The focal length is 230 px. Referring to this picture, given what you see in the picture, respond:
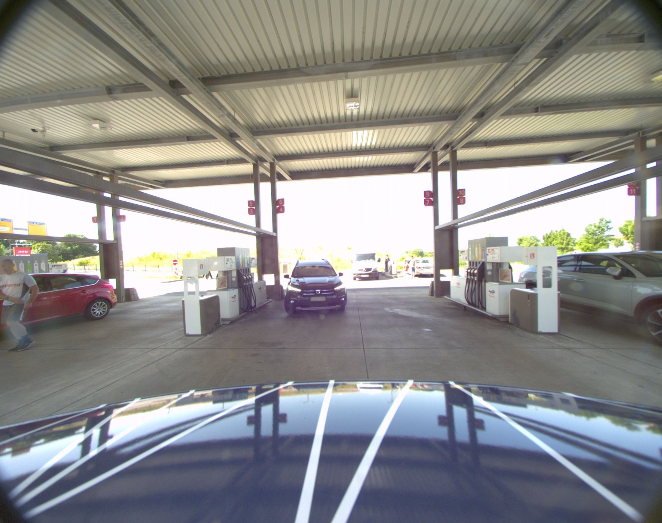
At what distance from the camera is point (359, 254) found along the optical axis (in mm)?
18499

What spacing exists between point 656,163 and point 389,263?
17.9 meters

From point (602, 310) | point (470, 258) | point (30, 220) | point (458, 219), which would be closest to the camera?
point (602, 310)

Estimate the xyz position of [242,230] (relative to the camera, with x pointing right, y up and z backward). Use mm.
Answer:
(-2491, 935, -6468)

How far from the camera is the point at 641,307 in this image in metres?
3.82

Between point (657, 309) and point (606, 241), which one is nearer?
point (657, 309)

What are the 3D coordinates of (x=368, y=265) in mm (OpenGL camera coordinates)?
(2706, -147, -17199)

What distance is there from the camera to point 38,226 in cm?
3993

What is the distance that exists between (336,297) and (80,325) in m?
7.63

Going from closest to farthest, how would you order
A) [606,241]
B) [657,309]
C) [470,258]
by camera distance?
[657,309] < [470,258] < [606,241]

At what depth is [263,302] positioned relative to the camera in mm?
8158

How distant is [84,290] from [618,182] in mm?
11343

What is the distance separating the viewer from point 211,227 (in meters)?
5.13

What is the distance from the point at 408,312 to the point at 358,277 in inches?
386

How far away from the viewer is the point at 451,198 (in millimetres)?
8777

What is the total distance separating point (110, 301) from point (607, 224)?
4412 centimetres

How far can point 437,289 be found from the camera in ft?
28.8

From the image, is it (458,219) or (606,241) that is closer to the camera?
(458,219)

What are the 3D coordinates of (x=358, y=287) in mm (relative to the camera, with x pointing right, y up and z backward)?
(1660, -1434, -14417)

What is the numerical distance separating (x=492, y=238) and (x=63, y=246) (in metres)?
41.5

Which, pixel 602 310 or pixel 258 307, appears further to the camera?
pixel 258 307

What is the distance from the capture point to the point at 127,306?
9894mm

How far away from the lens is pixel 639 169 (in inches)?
98.6
